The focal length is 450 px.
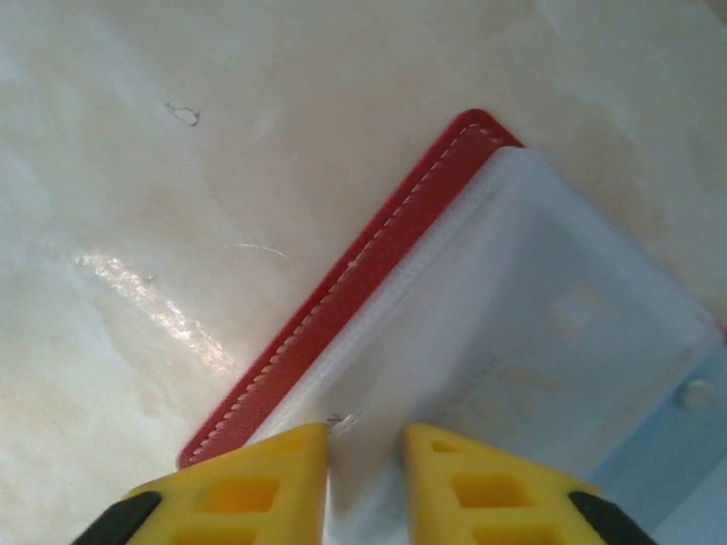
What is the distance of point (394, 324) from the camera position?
9.6cm

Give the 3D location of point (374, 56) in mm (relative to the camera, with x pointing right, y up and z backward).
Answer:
(2, 46, -93)

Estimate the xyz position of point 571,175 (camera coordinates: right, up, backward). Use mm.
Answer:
(45, 22, -96)

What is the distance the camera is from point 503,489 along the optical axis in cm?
7.0

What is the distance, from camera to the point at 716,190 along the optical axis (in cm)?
9.7

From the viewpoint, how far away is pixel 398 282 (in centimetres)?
9.7

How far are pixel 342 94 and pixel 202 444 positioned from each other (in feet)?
0.279

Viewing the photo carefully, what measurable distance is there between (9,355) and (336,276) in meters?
0.078

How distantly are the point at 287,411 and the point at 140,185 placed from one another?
0.060m

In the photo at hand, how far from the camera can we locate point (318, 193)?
97 millimetres

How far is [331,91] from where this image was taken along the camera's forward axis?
0.309 feet

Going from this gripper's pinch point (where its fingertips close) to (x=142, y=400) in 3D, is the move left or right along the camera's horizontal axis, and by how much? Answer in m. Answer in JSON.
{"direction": "left", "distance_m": 0.052}

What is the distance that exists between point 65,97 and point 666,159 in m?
0.130

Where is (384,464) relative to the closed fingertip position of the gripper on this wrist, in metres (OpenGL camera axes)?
(0.004, -0.005, -0.002)

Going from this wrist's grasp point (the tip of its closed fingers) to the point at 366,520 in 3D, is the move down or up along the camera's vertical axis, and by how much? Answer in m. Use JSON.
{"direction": "down", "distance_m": 0.018}

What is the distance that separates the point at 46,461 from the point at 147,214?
0.212 feet

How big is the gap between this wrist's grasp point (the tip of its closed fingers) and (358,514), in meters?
0.018

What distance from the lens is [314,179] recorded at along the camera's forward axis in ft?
0.317

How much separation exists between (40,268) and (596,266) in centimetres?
12.1

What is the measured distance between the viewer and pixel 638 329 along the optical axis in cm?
9.5

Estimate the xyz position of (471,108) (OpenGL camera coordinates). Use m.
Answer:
(0.023, 0.036, -0.095)

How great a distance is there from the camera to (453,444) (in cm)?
8.0
